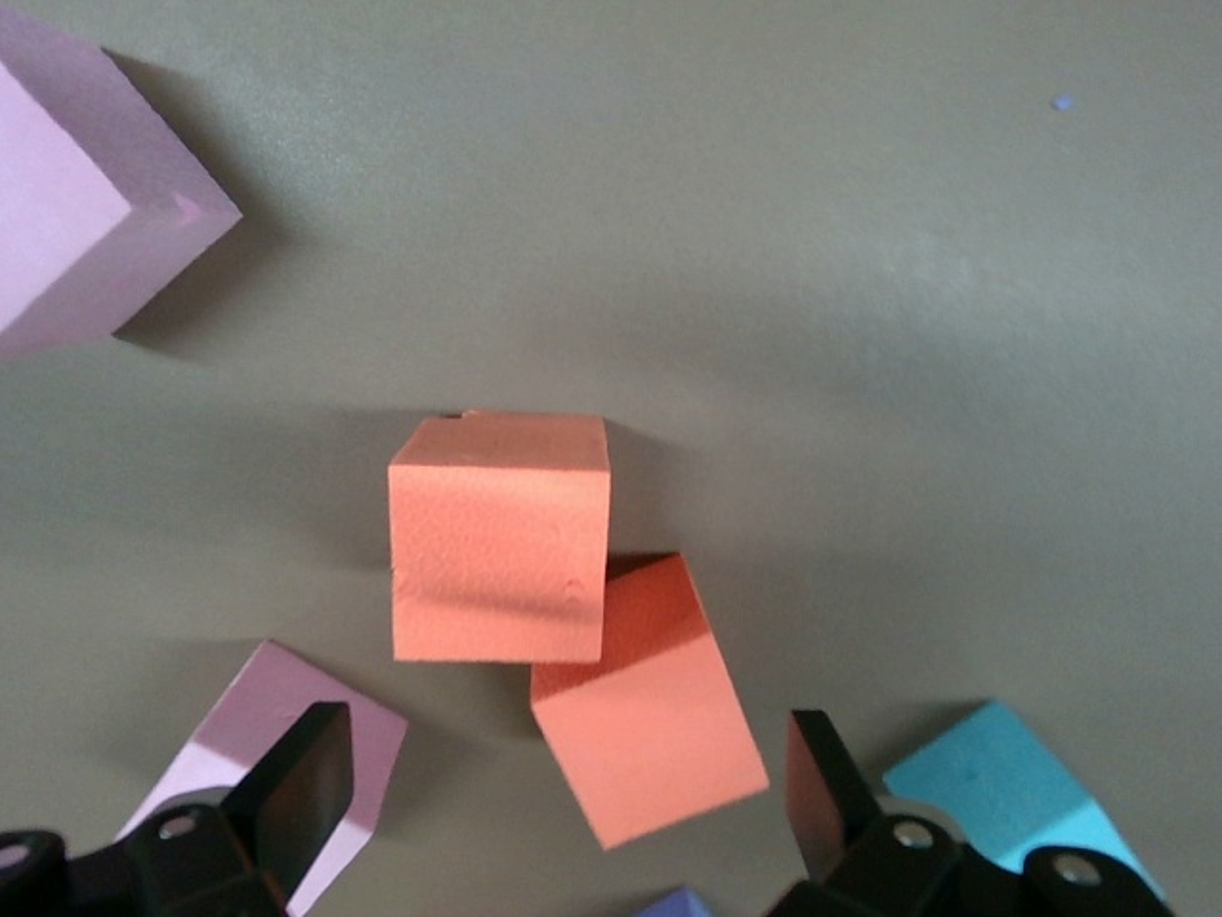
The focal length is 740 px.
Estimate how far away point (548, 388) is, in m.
0.255
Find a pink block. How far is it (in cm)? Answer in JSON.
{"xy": [646, 734], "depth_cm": 22.9}
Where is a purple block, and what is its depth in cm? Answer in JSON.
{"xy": [273, 688], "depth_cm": 25.7}
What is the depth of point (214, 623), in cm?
27.2
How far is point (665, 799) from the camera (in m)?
0.238
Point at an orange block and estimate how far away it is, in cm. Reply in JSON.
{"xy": [499, 495], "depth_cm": 20.0}
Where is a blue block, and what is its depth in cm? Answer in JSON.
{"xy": [986, 772], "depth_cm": 28.6}
